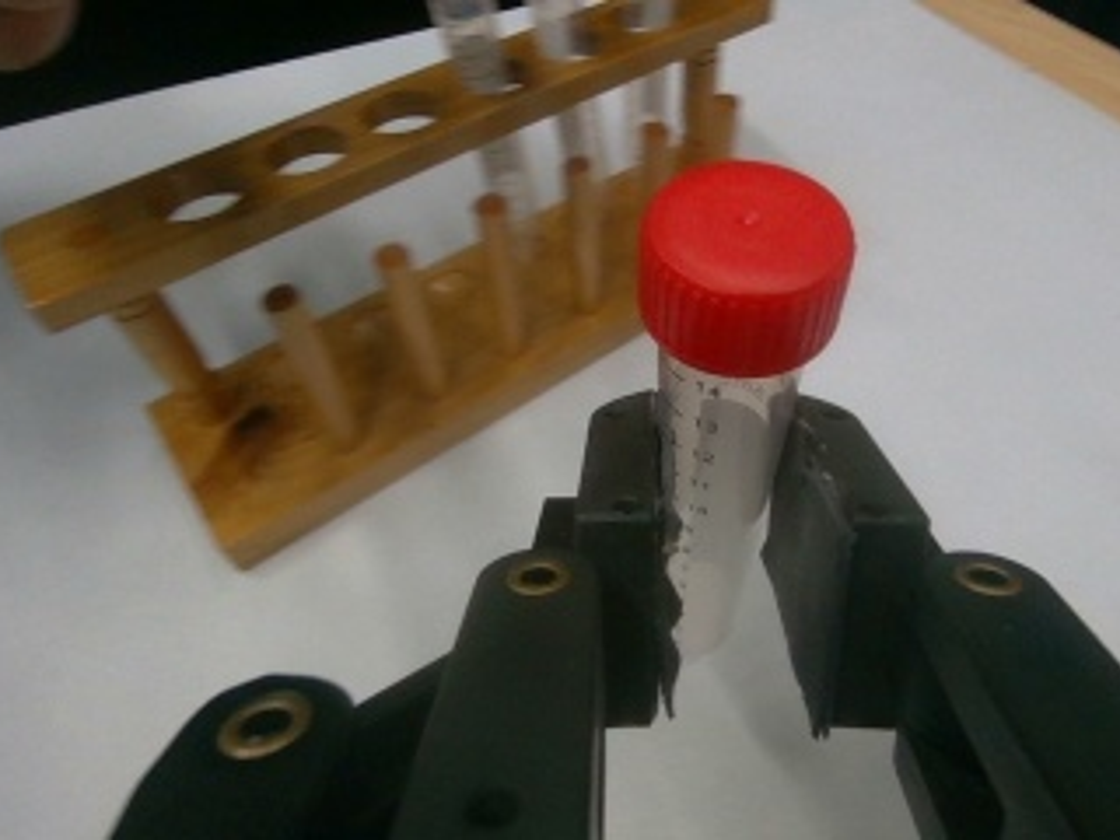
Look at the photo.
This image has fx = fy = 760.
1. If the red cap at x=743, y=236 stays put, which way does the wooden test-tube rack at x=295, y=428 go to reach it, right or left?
right
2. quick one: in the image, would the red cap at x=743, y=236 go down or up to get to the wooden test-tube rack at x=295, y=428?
down
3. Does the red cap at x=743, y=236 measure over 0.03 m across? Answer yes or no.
no
